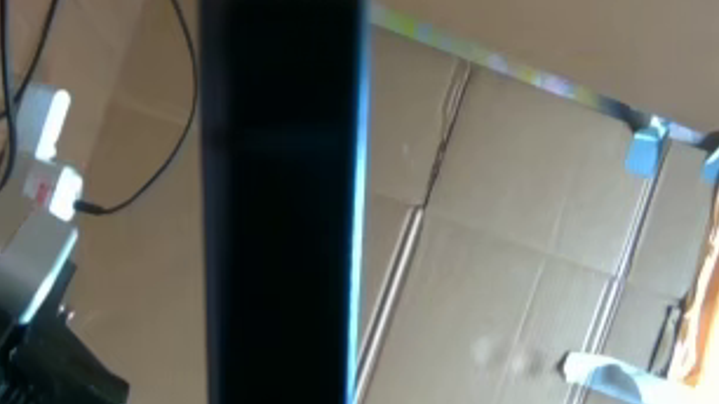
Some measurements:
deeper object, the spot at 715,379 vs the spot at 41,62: the spot at 715,379
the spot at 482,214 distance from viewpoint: 108.3cm
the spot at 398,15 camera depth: 100.1cm
